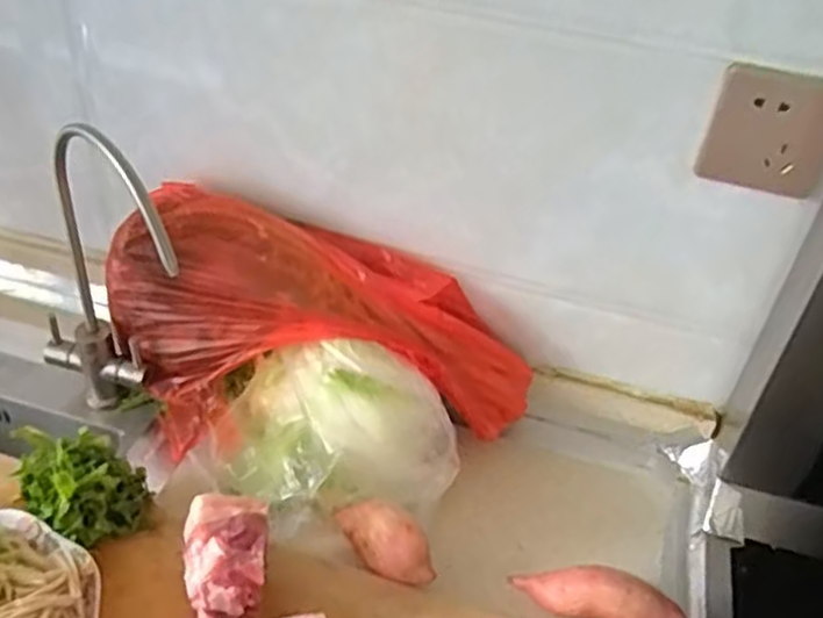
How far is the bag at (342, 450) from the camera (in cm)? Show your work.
Opposite edges: (225, 463), (459, 463)
Actual size: about 20.0 cm
Apparent size = 459 - 225 = 234 px
Focal length: about 820 px
Depth = focal length * actual size / apparent size = 820 * 20.0 / 234 = 70.1 cm
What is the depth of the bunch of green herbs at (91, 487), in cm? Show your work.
Opposite edges: (20, 493), (150, 493)
Actual size: about 10.4 cm
Apparent size = 150 - 20 = 130 px
Depth = focal length * actual size / apparent size = 820 * 10.4 / 130 = 65.6 cm
